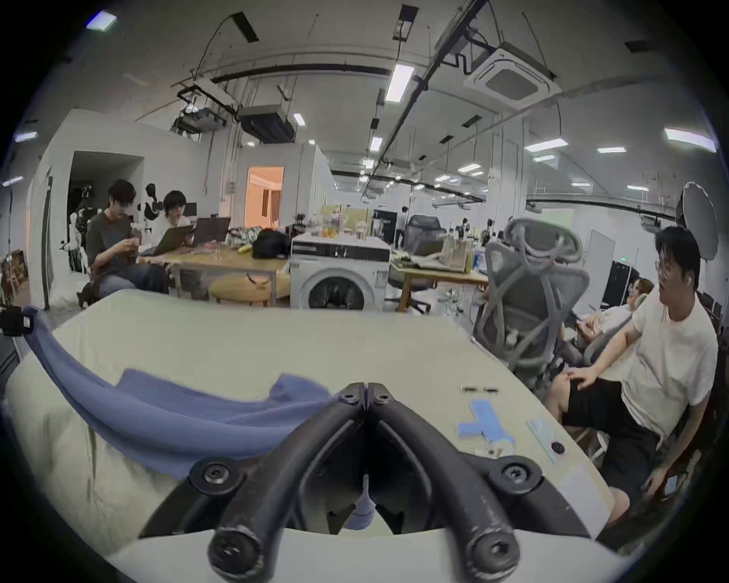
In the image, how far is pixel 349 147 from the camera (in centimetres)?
671.8

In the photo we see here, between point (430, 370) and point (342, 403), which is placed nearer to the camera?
point (342, 403)

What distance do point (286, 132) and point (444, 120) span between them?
5147 millimetres

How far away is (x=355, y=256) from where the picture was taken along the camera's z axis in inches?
48.30

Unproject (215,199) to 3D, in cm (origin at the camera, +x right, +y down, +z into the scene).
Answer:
(-400.6, -247.8, 455.1)

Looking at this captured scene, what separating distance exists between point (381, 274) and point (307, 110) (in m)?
7.265

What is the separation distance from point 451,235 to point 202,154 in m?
6.511

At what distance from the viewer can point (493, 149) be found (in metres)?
4.847

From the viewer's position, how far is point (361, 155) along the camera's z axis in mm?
7030

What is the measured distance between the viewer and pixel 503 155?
4.565 meters

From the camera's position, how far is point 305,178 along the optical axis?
536.4 cm

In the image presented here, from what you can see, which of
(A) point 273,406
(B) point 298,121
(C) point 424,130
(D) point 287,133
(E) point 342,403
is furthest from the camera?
(C) point 424,130

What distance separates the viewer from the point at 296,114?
17.532 ft

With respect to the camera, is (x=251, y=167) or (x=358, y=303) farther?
(x=251, y=167)

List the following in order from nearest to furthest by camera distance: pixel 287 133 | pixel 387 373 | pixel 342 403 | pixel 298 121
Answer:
pixel 342 403, pixel 387 373, pixel 287 133, pixel 298 121

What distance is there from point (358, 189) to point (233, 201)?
14.625 ft

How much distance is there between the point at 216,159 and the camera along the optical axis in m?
4.188

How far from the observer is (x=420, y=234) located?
234.0cm

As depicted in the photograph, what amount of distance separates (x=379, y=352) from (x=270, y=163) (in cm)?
634.7

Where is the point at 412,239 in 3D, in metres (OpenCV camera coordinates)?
(0.556, -0.597, 2.390)

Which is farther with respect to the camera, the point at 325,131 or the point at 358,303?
the point at 325,131

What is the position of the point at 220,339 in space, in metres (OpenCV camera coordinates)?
(-0.494, 0.164, 0.626)

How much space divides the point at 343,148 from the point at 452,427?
8467 mm
